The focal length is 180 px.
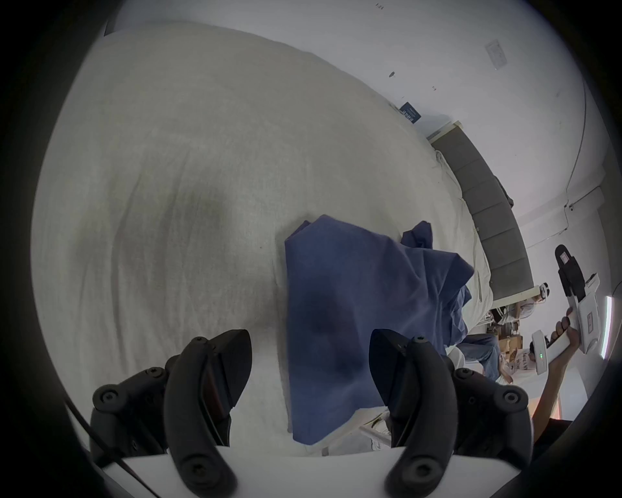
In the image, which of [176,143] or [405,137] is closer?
[176,143]

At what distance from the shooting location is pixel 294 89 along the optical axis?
23.4 centimetres

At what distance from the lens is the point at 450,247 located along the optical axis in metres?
0.42

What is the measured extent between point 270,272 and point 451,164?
1.32 metres

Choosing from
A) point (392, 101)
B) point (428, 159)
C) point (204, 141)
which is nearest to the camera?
point (204, 141)

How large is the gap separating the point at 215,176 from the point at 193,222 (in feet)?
0.14

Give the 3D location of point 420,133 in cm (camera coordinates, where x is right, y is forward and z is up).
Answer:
(68.4, 87.6, 73.6)

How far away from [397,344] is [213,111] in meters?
0.25

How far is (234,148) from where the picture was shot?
13.9cm

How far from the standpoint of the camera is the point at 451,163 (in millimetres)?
873

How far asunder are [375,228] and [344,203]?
5.3 cm

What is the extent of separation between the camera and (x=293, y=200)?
0.16 m

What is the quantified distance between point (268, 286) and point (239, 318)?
0.03m

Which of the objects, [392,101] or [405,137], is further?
[392,101]

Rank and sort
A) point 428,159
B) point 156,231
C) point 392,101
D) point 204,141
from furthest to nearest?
point 392,101 > point 428,159 > point 204,141 > point 156,231

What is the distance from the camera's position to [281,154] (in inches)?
6.57

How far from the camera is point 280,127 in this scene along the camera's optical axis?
17.9cm

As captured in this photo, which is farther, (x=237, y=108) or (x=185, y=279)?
(x=237, y=108)

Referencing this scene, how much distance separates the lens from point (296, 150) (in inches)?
7.11

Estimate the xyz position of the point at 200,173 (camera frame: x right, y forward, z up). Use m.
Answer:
(-0.084, 0.115, 0.058)

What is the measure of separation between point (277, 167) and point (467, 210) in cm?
107.3

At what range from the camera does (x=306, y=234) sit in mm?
146

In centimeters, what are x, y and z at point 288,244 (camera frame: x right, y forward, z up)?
(-1.8, 14.0, 0.4)
